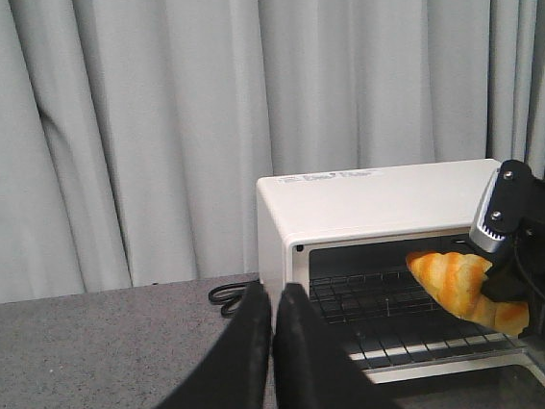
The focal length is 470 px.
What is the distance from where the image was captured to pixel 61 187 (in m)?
0.717

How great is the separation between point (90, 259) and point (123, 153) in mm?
186

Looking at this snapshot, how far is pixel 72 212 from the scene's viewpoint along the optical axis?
73.1cm

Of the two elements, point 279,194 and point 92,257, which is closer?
point 279,194

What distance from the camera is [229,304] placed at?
0.713 m

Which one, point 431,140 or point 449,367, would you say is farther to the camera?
point 431,140

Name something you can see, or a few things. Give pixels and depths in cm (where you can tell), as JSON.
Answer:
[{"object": "black cable", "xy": [224, 297]}, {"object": "bread", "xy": [461, 283], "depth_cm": 46.0}, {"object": "oven", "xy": [370, 203], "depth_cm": 54.1}]

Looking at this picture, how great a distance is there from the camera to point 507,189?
35.5 cm

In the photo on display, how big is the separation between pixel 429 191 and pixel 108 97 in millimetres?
451

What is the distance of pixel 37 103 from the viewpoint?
2.212 ft

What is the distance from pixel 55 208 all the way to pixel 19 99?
0.540ft

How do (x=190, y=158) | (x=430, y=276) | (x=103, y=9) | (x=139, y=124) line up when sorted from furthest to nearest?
1. (x=190, y=158)
2. (x=139, y=124)
3. (x=103, y=9)
4. (x=430, y=276)

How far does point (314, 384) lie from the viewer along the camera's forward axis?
0.072 meters

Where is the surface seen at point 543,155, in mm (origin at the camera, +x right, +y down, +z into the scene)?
(479, -87, 841)

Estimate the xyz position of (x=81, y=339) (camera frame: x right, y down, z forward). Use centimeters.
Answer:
(-26.0, 18.2, 66.0)

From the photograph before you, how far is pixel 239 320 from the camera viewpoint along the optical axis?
0.301 feet

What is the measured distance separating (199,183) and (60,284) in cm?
26.9

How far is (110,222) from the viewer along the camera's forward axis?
734 mm
